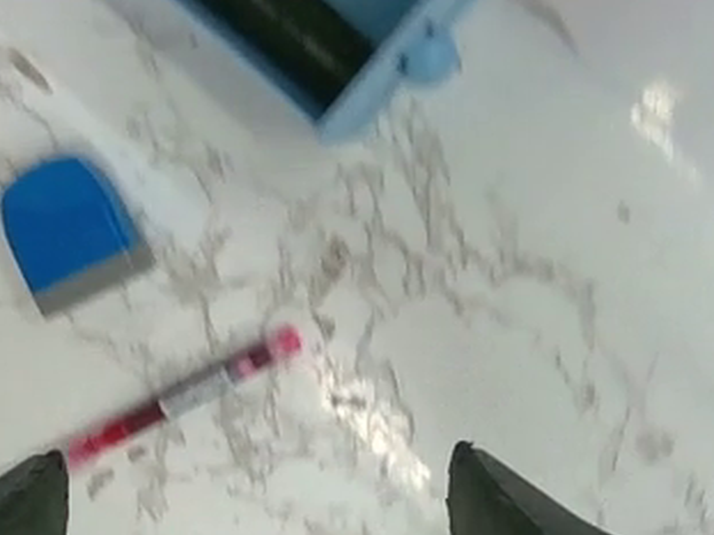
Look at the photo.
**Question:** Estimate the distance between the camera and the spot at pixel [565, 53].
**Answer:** 325 mm

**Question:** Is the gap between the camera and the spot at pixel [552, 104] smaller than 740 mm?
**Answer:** yep

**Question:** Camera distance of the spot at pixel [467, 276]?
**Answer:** 335 mm

